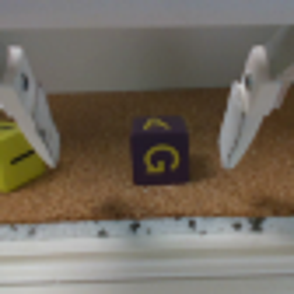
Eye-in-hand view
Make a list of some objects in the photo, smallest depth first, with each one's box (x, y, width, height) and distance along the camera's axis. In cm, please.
purple letter cube: [130, 116, 59, 70]; 22.1 cm
yellow cube: [0, 122, 46, 70]; 23.2 cm

